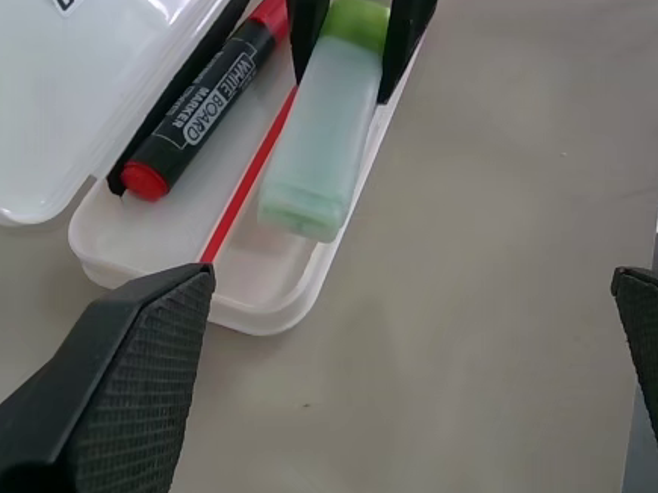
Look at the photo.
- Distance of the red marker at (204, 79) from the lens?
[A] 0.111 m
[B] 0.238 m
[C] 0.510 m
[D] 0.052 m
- [B]
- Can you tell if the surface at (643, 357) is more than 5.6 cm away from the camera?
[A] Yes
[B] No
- [A]
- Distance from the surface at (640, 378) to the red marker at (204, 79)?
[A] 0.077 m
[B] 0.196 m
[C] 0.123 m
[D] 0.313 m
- [B]
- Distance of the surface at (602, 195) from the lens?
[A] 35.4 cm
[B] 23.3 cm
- [B]
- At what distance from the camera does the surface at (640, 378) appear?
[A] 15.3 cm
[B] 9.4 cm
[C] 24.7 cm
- [B]
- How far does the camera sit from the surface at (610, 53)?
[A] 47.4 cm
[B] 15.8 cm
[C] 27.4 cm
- [C]
